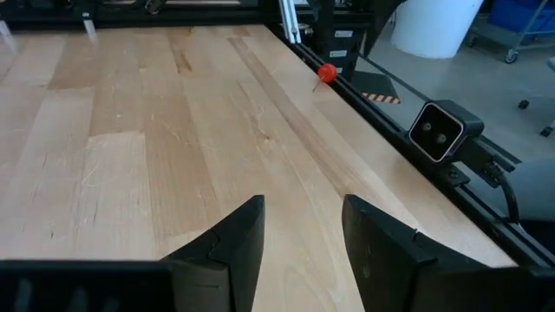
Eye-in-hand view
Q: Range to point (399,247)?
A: Roughly 6.5 centimetres.
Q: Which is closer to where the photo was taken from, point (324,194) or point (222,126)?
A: Point (324,194).
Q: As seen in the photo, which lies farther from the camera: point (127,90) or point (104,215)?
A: Point (127,90).
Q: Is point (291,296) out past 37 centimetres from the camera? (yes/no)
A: No.
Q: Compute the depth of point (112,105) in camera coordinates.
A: Roughly 29.4 centimetres.
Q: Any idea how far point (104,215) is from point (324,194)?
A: Roughly 16.3 centimetres.
